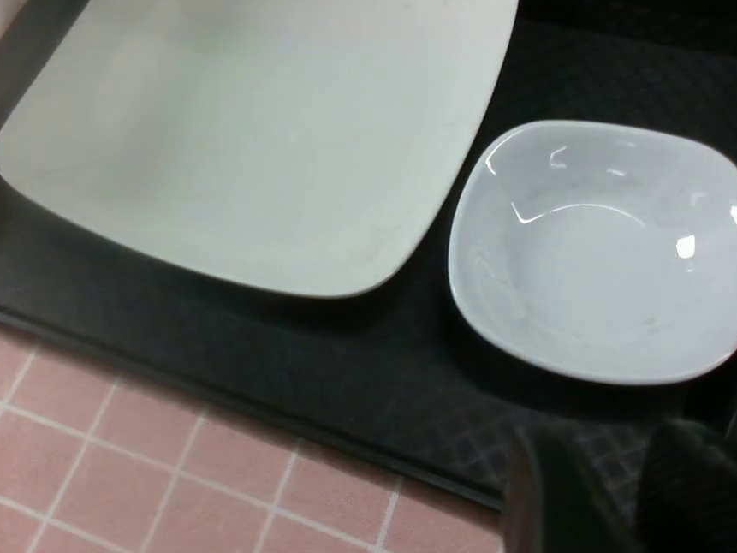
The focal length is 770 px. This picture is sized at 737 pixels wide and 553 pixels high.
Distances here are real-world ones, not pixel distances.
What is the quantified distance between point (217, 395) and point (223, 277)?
0.186ft

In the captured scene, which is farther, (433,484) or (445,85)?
(445,85)

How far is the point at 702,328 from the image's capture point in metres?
0.36

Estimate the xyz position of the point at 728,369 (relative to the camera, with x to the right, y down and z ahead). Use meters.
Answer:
(0.158, 0.041, 0.354)

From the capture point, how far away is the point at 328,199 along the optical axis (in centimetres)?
40.7

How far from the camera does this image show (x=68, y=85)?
0.44 metres

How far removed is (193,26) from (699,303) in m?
0.32

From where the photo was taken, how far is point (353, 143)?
1.384 feet

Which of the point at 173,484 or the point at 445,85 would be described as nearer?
the point at 173,484

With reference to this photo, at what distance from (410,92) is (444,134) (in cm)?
3.8

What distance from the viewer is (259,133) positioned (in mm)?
429

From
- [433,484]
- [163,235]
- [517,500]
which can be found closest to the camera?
[517,500]

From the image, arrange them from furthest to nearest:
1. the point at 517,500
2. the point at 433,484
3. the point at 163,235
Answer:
the point at 163,235 → the point at 433,484 → the point at 517,500

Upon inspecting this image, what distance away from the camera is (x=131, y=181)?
417 mm

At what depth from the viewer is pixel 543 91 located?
1.448ft

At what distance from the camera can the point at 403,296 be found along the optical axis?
1.269ft

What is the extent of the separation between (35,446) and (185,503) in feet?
0.26

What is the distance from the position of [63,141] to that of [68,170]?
0.02m

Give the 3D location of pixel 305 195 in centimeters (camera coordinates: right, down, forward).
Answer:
(-3.4, -4.3, 41.0)

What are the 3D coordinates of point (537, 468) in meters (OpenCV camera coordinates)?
(0.021, 0.024, 0.098)

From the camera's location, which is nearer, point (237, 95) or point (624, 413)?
point (624, 413)

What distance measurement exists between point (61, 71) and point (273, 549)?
0.952 feet

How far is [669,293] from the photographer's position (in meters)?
0.38
